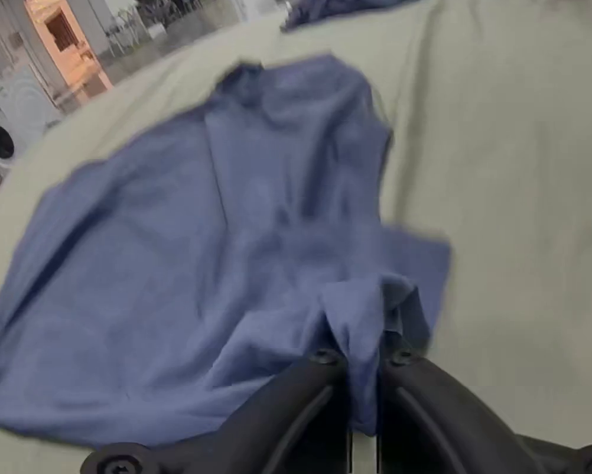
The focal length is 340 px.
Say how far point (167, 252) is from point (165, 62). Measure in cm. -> They're about 86.5 cm apart.
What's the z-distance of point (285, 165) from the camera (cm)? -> I'd say 31.0 cm.
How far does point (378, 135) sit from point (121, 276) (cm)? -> Looks like 27.7 cm.
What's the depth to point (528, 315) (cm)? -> Close to 15.9 cm.
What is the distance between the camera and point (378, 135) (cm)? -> 29.6 cm.
